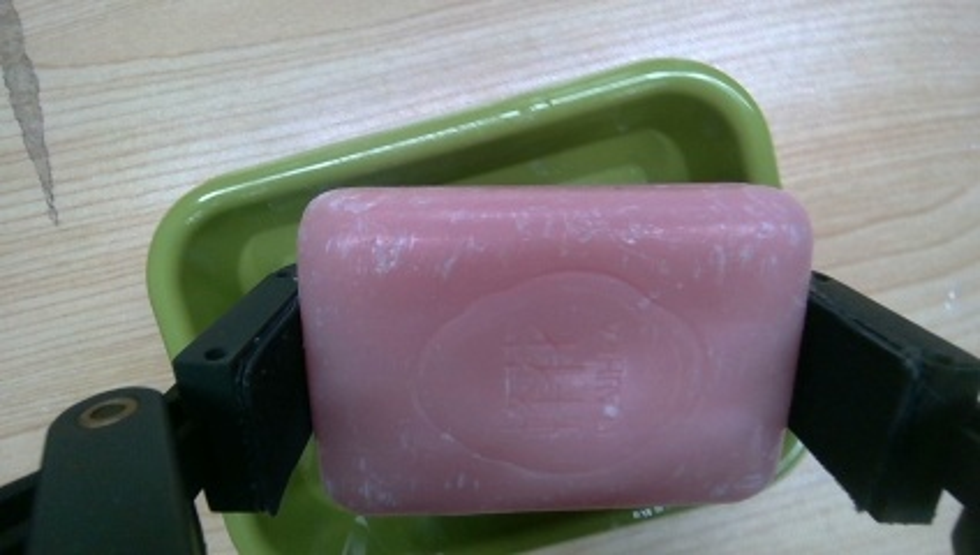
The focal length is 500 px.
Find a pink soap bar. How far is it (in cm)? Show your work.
Position in the image: (553, 329)
Edge pixels: (309, 351), (796, 347)
Span in the image = √((796 − 309)² + (351 − 347)²) = 487 px
True span ≈ 7.1 cm
Depth = focal length × true span ÷ span in the image = 500 × 7.1 ÷ 487 = 7.3 cm
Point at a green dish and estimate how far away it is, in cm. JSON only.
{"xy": [655, 121], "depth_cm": 11.1}
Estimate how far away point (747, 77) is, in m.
0.130
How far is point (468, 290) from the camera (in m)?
0.068
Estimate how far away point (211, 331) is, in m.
0.070
